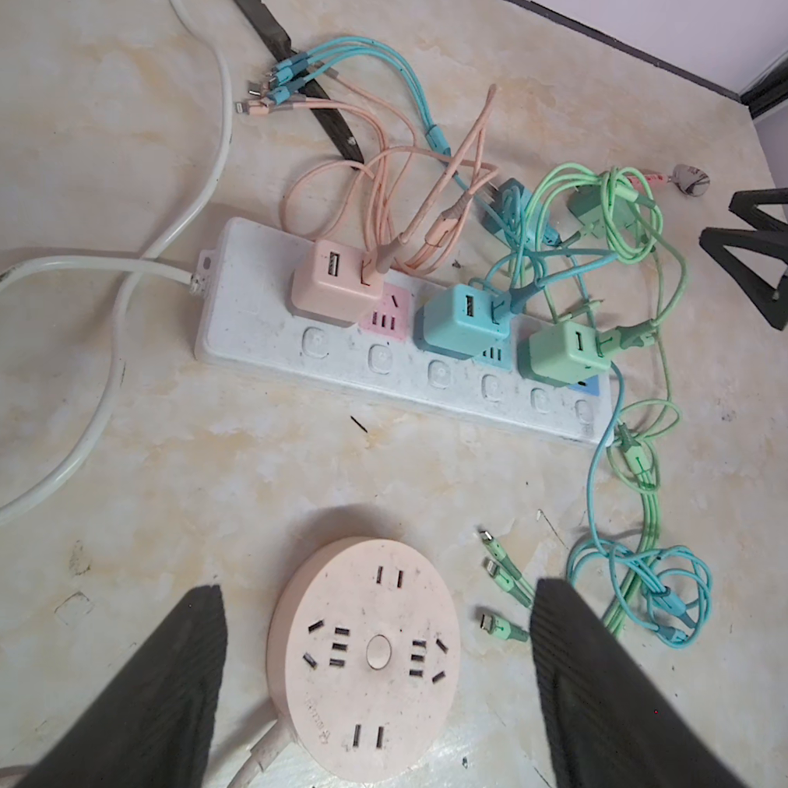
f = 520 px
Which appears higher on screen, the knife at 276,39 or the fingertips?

the knife at 276,39

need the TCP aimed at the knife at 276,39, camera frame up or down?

up

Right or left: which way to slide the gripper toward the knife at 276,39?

left

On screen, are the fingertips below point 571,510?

yes

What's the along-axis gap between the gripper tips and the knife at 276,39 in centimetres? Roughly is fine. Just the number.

36

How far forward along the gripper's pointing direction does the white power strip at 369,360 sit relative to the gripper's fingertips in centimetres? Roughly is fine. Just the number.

20

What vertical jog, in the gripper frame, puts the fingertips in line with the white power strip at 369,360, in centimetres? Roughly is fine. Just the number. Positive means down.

7

